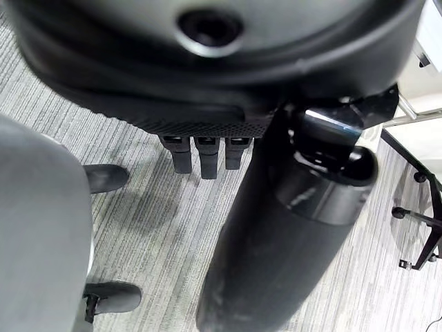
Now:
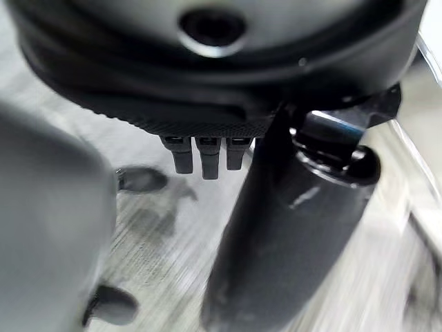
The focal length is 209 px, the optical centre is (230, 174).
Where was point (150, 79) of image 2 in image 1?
on the gripper
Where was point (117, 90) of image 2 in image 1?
on the gripper
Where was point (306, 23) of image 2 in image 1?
on the gripper
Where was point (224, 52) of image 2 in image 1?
moved
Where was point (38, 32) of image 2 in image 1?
on the gripper
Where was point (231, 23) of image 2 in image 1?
on the gripper
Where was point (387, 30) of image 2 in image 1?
on the gripper
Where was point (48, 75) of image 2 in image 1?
on the gripper
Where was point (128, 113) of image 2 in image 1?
on the gripper
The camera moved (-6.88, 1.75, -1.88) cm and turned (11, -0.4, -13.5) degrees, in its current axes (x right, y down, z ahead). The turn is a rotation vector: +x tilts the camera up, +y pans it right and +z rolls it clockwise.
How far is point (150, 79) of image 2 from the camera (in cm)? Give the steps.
In image 1: it moves with the camera, so can't triangulate
Estimated depth ≈ 5.5 cm
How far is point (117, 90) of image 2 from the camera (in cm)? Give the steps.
In image 1: it moves with the camera, so can't triangulate
Estimated depth ≈ 5.8 cm
